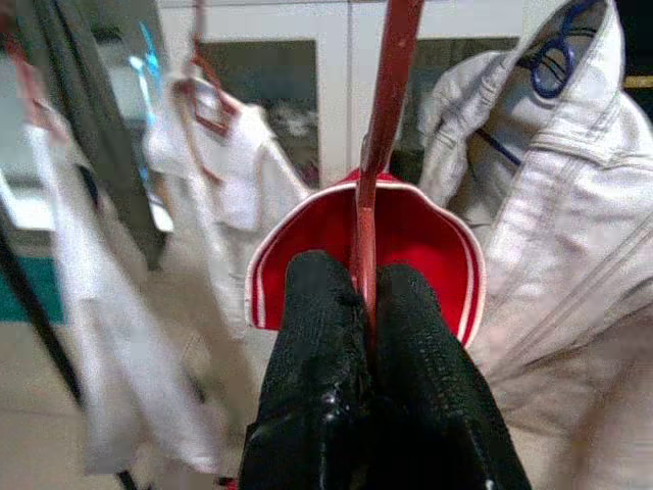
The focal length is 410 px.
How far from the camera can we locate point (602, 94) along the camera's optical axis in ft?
0.865

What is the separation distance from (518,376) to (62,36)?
50.74 inches

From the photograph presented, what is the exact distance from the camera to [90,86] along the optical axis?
1098 mm

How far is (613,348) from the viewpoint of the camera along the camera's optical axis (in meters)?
0.320

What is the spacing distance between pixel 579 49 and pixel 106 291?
0.388 metres

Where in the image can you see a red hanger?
(380, 153)

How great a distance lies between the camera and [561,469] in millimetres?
423

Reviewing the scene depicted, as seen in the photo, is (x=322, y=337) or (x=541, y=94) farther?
(x=541, y=94)

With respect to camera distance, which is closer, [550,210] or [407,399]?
[407,399]

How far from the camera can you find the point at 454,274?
136 millimetres

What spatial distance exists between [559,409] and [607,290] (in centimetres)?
19.0

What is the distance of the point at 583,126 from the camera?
27.2 centimetres

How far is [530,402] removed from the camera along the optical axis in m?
0.403

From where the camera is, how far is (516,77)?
32.2 cm

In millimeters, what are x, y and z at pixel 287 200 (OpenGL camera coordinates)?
(-29, 30, -309)

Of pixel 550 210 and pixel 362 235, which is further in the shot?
pixel 550 210

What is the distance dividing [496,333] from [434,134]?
0.183 meters

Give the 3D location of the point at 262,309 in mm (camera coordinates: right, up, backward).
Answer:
(-21, -23, -139)
